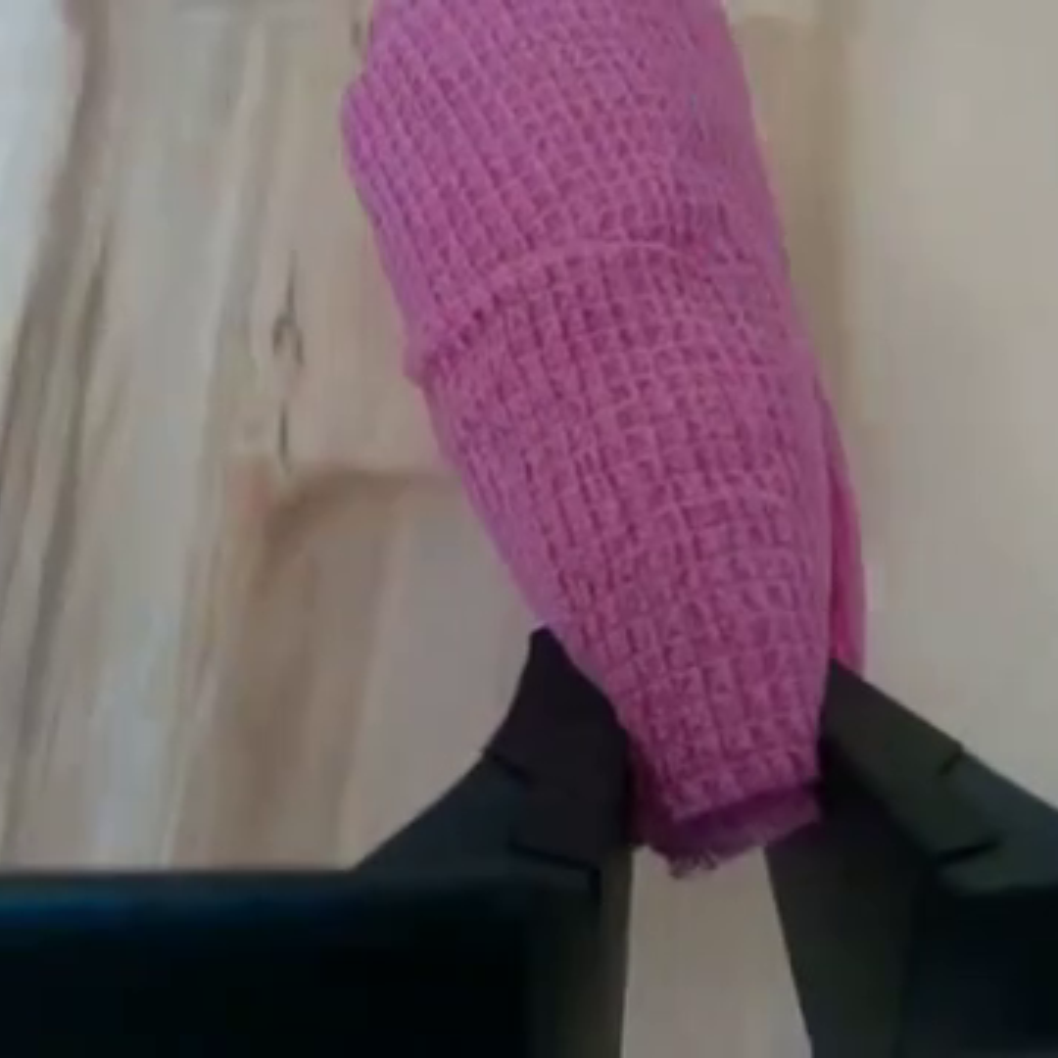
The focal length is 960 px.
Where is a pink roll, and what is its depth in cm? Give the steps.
Pixel: (548, 121)
Edges: (449, 458), (813, 362)
Apparent size = √((813 - 449)² + (458 - 362)²) = 376 px
True size ≈ 4.1 cm
Distance = focal length × true size / apparent size = 960 × 4.1 / 376 = 10.5 cm
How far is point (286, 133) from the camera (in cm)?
15.6
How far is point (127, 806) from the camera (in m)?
0.135
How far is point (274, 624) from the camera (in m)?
0.140
